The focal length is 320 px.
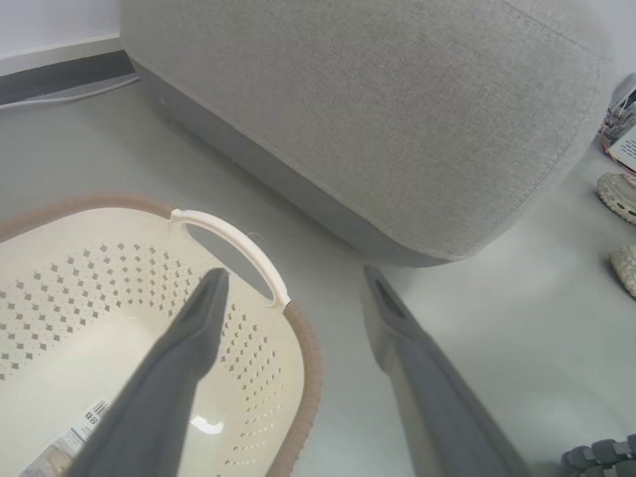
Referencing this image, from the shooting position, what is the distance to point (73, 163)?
411 mm

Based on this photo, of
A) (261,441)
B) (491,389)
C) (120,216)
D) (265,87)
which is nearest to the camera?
(261,441)

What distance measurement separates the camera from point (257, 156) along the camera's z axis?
40.1 cm

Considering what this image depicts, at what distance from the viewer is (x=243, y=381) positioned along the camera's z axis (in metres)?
0.27

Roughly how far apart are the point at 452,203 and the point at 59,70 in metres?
0.61

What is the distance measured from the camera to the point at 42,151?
1.332 ft

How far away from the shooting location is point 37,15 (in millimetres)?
425

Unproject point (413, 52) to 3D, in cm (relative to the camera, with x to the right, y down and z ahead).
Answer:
(7.5, -14.6, 26.1)

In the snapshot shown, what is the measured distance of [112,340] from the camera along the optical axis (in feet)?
0.94

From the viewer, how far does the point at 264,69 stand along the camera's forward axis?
0.33 m

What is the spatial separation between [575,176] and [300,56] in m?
0.97

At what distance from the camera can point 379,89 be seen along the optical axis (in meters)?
0.28

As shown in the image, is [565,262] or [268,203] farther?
[565,262]

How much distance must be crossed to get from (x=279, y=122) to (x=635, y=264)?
0.73m

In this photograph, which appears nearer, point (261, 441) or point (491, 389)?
point (261, 441)

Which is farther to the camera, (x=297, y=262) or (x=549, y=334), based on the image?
(x=549, y=334)

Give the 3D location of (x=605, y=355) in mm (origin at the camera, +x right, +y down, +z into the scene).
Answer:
(459, 186, 508)

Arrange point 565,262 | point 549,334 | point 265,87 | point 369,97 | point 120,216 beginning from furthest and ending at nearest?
point 565,262, point 549,334, point 265,87, point 369,97, point 120,216

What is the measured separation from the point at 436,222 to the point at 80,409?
1.180 ft

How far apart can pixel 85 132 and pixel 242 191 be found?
0.810ft

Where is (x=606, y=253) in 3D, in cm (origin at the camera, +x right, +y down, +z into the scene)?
(62.9, 3.2, 70.9)

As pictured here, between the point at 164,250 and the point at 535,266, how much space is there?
62.6cm

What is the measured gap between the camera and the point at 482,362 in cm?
43.6
